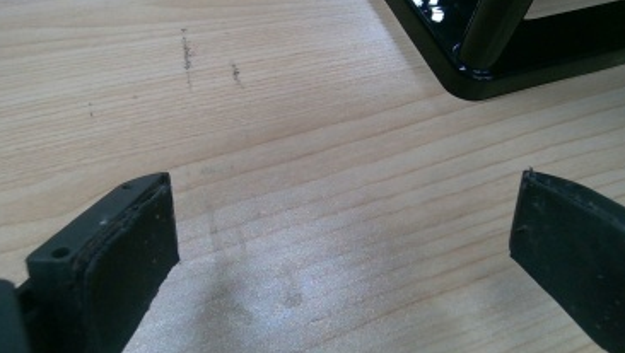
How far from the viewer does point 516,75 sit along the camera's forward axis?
155 mm

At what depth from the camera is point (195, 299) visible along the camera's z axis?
0.388ft

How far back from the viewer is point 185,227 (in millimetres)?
130

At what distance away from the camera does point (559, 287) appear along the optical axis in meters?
0.079

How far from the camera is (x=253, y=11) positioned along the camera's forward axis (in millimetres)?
190

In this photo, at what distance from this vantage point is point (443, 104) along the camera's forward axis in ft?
0.524

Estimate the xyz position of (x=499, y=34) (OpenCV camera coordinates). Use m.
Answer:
(0.071, -0.054, 0.141)

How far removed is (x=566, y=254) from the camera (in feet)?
0.248

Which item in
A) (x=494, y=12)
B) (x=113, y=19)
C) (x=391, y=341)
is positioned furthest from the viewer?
(x=113, y=19)

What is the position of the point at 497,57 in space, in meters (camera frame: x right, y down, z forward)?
(0.075, -0.049, 0.150)

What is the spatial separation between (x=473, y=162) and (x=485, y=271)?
0.043m

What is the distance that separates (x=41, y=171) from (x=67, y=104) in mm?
34

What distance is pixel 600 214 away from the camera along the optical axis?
6.7cm

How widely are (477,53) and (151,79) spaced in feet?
0.462

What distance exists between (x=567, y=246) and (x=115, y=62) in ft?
0.612

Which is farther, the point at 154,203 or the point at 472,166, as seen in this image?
the point at 472,166

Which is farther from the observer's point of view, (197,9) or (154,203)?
(197,9)

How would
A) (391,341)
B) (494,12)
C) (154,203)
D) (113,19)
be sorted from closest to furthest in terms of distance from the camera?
(154,203)
(391,341)
(494,12)
(113,19)

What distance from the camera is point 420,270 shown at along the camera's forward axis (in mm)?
124

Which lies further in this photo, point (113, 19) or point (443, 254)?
point (113, 19)

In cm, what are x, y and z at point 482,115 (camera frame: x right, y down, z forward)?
(7.2, -2.6, 15.7)

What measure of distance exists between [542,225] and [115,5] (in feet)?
0.712

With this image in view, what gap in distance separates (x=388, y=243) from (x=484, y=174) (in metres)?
0.048
